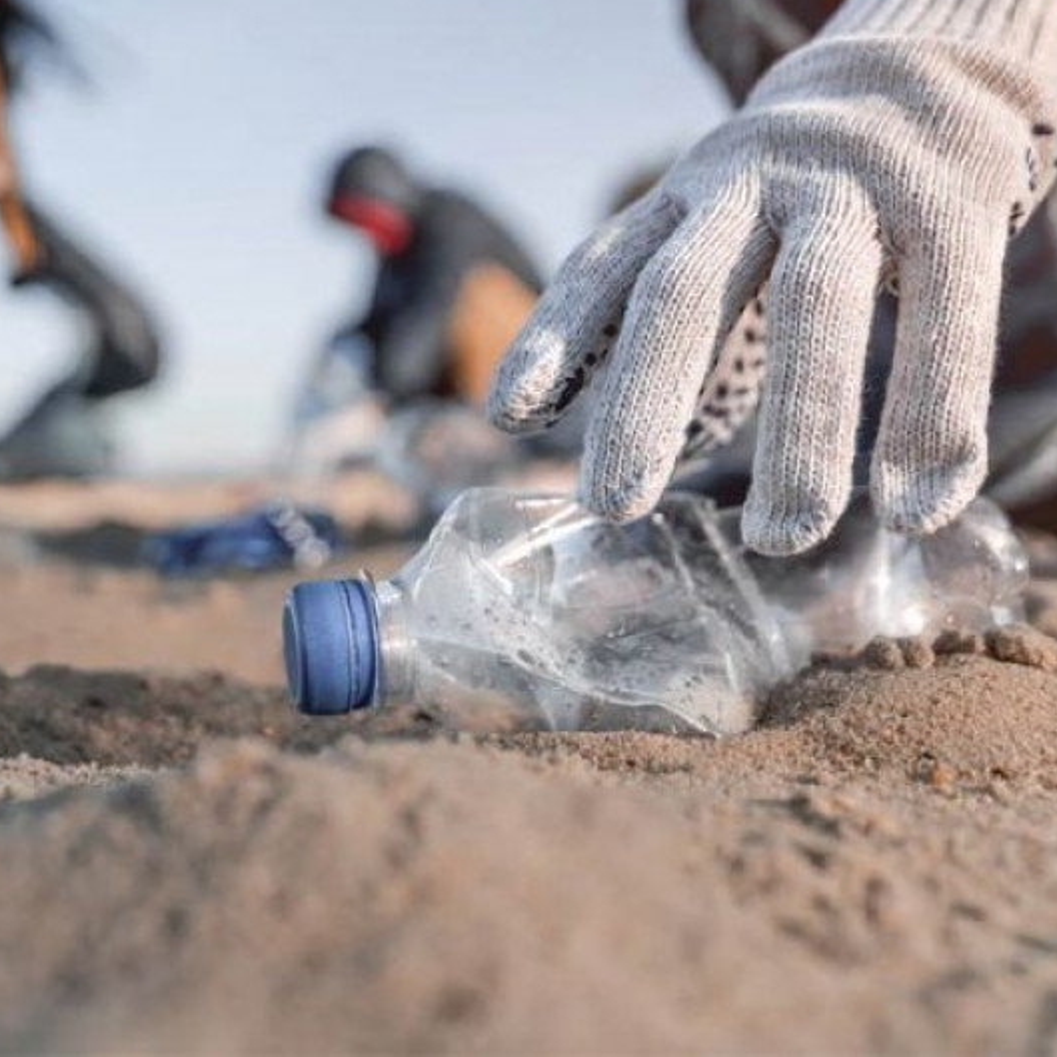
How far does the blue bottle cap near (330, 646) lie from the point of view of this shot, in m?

0.522 m

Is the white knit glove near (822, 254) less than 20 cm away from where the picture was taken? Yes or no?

No

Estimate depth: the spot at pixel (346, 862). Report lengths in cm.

39.5 cm

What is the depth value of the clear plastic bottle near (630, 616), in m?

0.599 m

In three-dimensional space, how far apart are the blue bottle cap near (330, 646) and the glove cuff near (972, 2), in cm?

24.0 cm

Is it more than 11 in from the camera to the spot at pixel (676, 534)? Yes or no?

Yes

